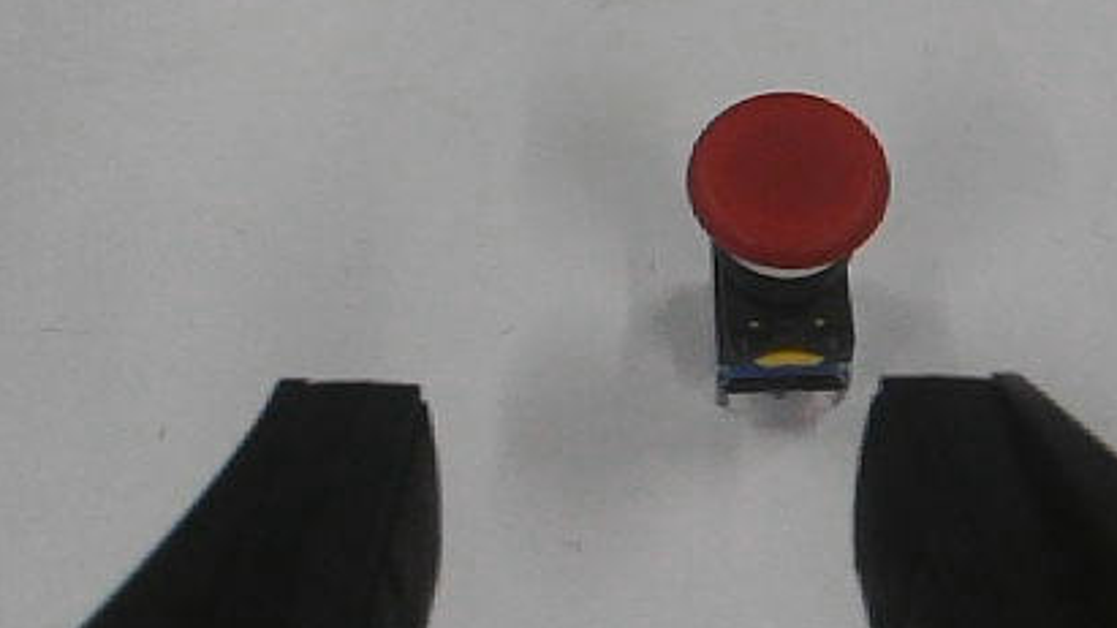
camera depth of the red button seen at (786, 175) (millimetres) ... 253
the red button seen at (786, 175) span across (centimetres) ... 4
